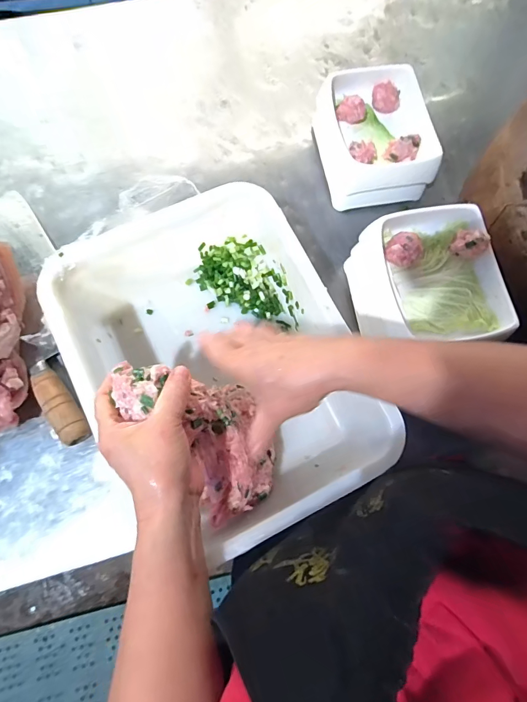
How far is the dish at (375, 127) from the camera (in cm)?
51.3
